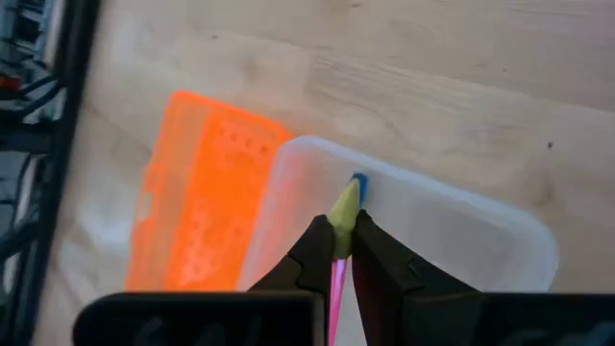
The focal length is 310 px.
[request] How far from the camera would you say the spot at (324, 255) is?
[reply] ~0.074 m
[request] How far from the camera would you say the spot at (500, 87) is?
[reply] ~0.144 m
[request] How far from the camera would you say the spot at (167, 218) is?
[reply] ~0.286 m
